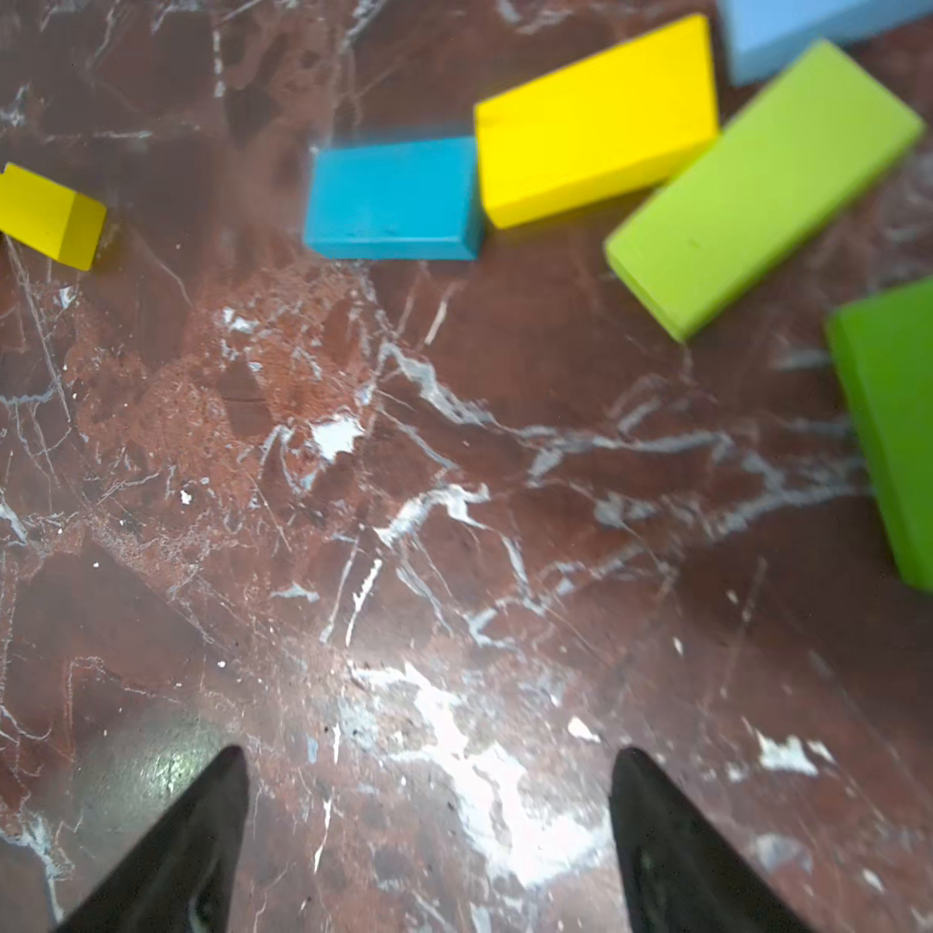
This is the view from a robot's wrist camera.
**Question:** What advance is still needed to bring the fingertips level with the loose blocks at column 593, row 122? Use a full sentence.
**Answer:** The fingertips would draw level with the loose blocks at column 593, row 122 after a forward move of 105 millimeters.

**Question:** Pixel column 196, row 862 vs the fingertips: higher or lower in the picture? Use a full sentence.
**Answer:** Pixel column 196, row 862 is lower in the picture.

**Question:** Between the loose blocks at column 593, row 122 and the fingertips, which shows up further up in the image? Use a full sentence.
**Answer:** The loose blocks at column 593, row 122 is further up in the image.

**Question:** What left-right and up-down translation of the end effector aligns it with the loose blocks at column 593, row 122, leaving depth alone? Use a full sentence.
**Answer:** To aim the arm at the loose blocks at column 593, row 122, jog it 44 millimeters to the right and 103 millimeters up.

